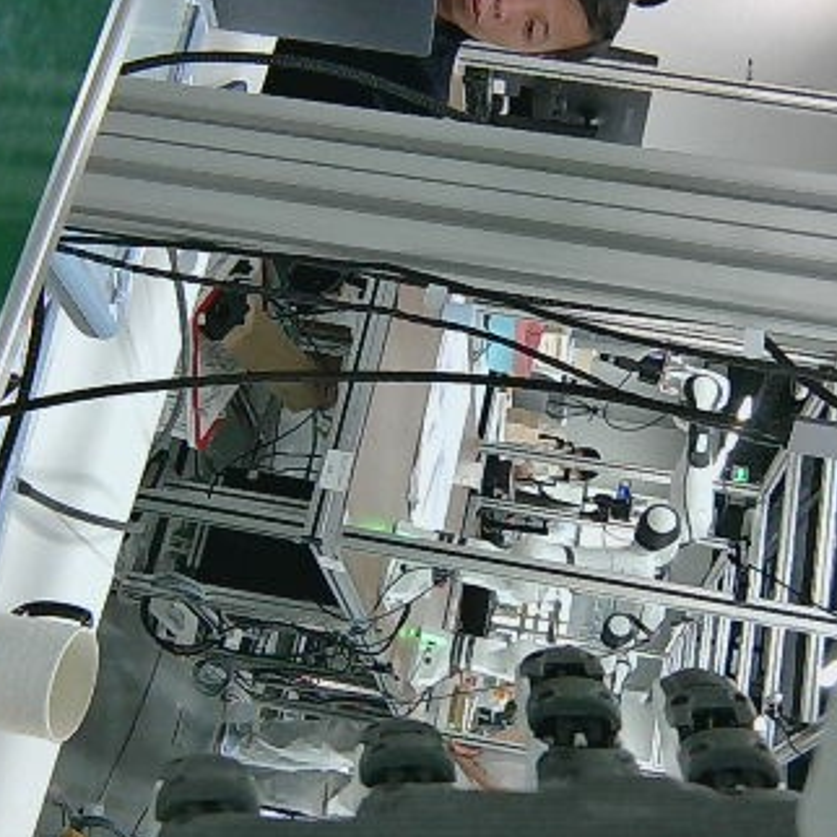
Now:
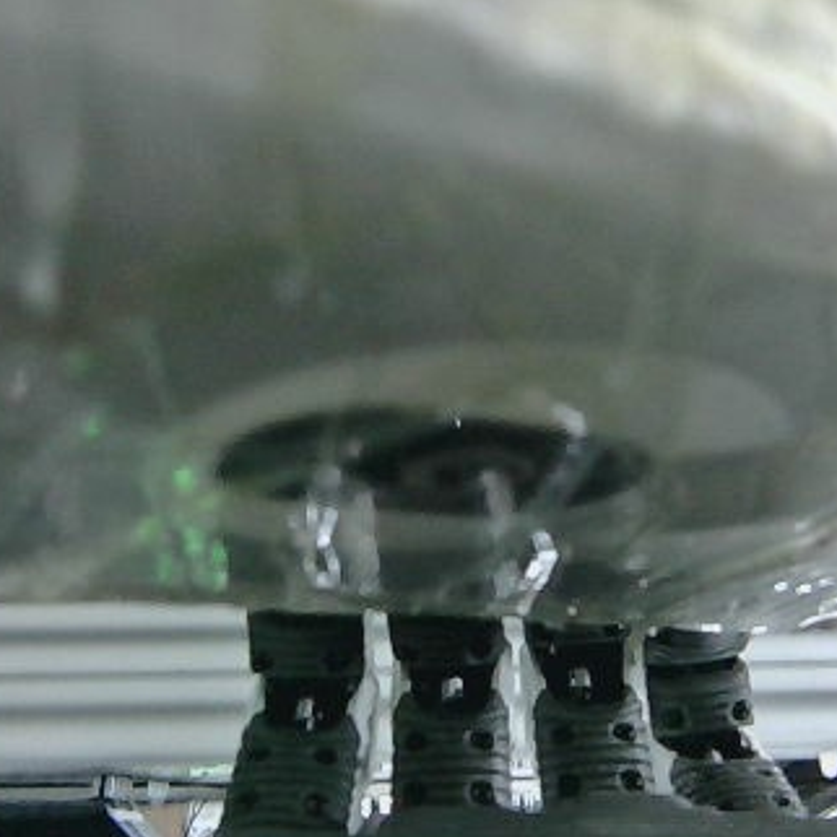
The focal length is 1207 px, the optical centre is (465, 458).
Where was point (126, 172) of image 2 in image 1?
out of view
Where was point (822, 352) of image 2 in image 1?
out of view
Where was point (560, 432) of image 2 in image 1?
out of view
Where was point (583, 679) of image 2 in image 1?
out of view
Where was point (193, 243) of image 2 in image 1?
out of view
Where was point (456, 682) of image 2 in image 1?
out of view
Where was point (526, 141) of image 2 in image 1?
out of view
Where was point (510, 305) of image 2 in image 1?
out of view
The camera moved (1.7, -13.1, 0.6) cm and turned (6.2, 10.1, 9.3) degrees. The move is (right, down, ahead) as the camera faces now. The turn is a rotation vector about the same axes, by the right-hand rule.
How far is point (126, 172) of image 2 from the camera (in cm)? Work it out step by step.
Same point in image 1: out of view, so can't triangulate
Depth ≈ 6.7 cm
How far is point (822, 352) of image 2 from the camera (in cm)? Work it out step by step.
Same point in image 1: out of view, so can't triangulate
Depth ≈ 8.2 cm
